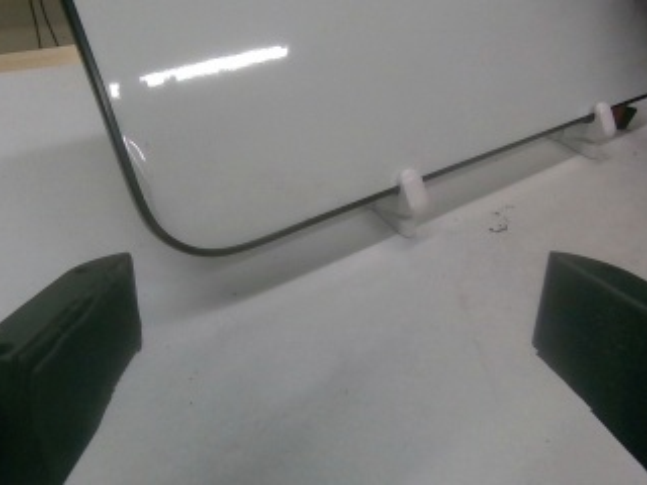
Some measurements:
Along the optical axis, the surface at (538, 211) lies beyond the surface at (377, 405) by 95 mm.
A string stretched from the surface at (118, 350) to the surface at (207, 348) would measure 100 mm.
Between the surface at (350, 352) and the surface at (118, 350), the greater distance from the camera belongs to the surface at (350, 352).
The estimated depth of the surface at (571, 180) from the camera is 288 mm.
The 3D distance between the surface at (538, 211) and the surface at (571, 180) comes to 47 mm.
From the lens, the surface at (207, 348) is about 175 mm away.
